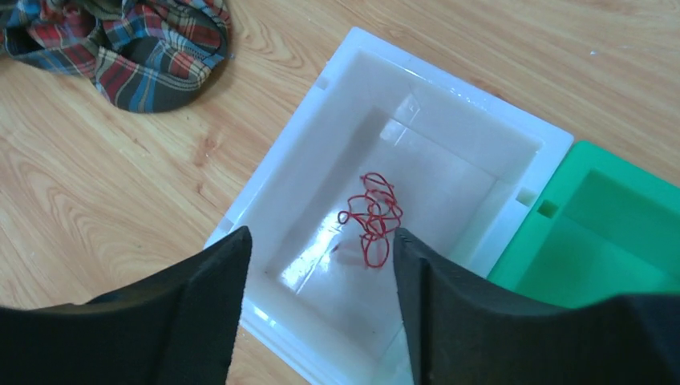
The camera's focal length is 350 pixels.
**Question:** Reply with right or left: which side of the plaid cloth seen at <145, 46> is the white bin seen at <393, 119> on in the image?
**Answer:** right

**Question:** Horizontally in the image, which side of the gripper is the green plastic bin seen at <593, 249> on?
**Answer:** right

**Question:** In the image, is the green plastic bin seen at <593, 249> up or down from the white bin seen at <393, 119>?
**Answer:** down

